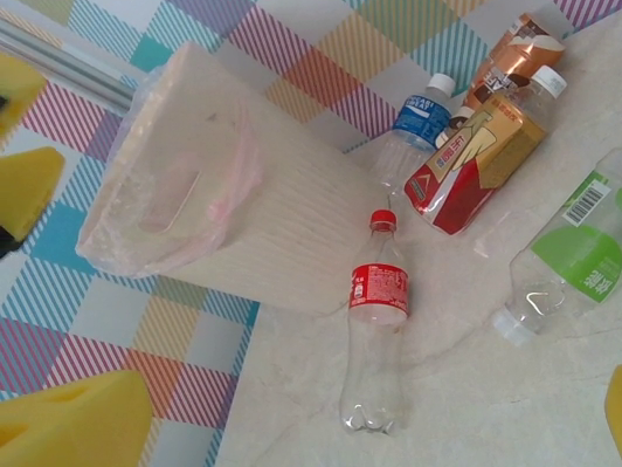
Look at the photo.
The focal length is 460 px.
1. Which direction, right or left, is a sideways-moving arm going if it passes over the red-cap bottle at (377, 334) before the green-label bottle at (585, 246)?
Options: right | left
right
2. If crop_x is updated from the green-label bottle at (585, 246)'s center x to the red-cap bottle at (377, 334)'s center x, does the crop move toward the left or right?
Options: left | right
left
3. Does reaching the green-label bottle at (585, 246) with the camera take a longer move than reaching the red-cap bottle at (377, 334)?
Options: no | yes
no
